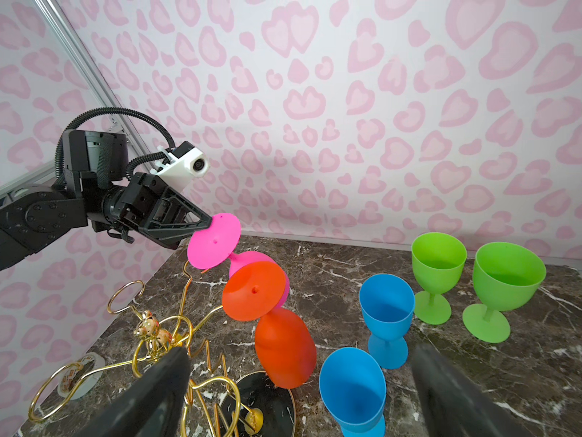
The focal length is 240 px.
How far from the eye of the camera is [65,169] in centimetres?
34.1

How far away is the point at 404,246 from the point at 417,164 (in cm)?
22.7

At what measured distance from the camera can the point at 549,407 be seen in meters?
0.354

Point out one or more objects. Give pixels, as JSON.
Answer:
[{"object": "gold wire wine glass rack", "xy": [163, 337]}, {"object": "orange wine glass", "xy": [284, 348]}, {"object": "pink wine glass", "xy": [213, 241]}]

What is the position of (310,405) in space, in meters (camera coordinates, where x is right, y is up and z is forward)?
(0.037, -0.321, 0.445)

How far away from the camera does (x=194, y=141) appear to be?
29.31 inches

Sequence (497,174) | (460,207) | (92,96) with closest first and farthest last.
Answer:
(497,174)
(460,207)
(92,96)

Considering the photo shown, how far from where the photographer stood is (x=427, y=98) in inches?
17.68

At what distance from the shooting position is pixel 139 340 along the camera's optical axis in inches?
26.13

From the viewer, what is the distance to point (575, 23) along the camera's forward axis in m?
0.326

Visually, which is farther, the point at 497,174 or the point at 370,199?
the point at 370,199

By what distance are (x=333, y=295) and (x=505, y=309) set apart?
32.6cm

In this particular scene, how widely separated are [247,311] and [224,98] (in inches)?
21.07

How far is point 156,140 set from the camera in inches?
31.58

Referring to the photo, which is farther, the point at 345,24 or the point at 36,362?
the point at 36,362

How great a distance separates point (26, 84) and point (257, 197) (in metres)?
0.607

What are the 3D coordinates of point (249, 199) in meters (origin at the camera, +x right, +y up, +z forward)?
(-0.134, 0.057, 0.808)

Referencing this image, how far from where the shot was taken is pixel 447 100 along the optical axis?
1.436 feet
